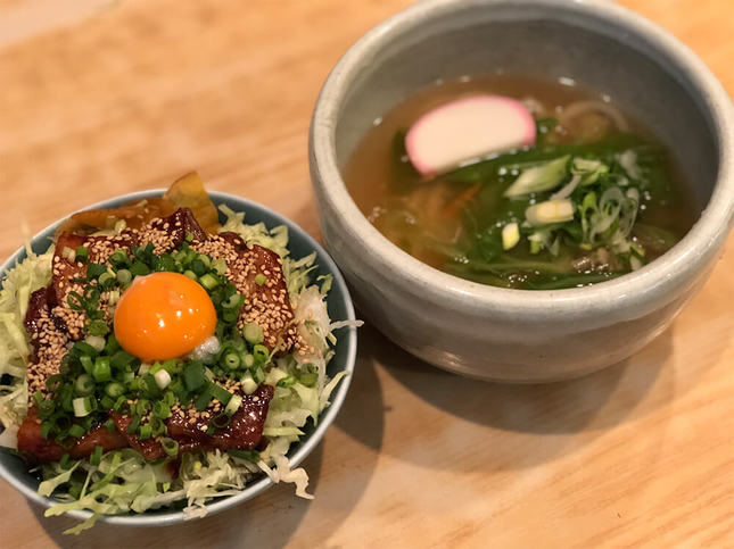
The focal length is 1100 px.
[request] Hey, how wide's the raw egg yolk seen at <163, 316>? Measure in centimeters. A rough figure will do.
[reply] approx. 4cm
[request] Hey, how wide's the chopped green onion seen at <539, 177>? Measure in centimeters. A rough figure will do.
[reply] approx. 1cm
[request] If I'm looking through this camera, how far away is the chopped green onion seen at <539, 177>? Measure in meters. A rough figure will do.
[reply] approx. 0.46m
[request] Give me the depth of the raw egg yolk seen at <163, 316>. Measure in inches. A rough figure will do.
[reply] approx. 15in
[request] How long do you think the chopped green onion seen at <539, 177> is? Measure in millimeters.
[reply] approx. 30mm
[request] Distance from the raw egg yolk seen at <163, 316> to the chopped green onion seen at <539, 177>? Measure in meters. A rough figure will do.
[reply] approx. 0.17m
